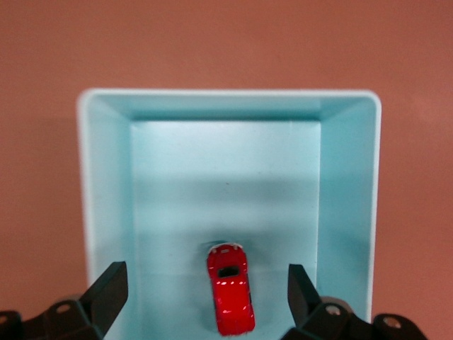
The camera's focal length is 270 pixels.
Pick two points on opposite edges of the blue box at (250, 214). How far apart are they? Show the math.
True size ~ 25.4 cm
Edge pixels: (84, 214), (375, 214)
Size in the image = 375 - 84 = 291 px
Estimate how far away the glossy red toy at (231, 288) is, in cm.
28.5
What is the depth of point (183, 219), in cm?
32.8
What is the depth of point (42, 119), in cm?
30.4
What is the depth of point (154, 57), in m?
0.307
